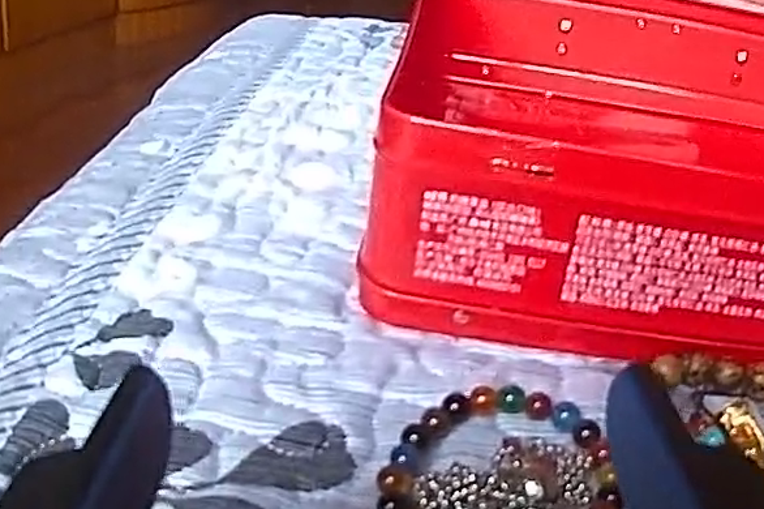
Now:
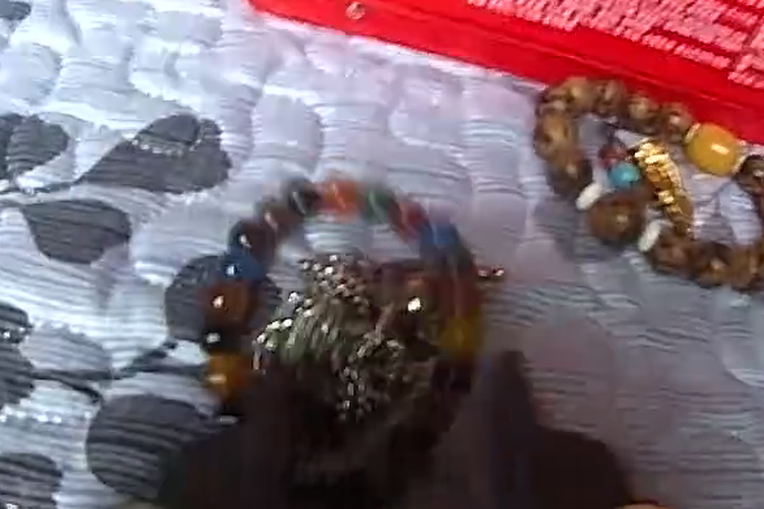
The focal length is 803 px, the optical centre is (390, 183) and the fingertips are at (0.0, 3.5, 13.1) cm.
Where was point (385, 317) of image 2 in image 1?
out of view
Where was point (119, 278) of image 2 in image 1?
out of view
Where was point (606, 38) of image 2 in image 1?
[689, 314]
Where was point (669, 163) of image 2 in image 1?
[753, 422]
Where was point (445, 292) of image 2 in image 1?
out of view
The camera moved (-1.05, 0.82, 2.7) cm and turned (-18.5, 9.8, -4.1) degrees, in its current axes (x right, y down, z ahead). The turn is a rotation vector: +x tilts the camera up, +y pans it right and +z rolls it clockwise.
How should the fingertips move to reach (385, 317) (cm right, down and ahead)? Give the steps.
In image 1: out of view, so can't triangulate
Estimated depth: about 14.2 cm
Right of the camera = (x - centre x) * depth / focal length = (385 - 390) * 14.2 / 803 = -0.1 cm
Down from the camera = (y - centre y) * depth / focal length = (317 - 183) * 14.2 / 803 = 2.4 cm
Offset = (right, down, depth) - fingertips = (-0.1, 2.4, 14.2) - (0.0, 3.5, 13.1) = (-0.1, -1.1, 1.1) cm
Would closing now pinch that exact spot? maybe
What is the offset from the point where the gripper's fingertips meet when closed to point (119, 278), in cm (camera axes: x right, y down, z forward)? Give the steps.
In image 1: out of view, so can't triangulate
Estimated depth: about 14.1 cm
Right of the camera: about -5.0 cm
Down from the camera: about 1.8 cm
Offset = (right, down, depth) - fingertips = (-5.0, 1.8, 14.1) - (0.0, 3.5, 13.1) = (-5.0, -1.7, 1.0) cm
Would closing now pinch that exact spot? no
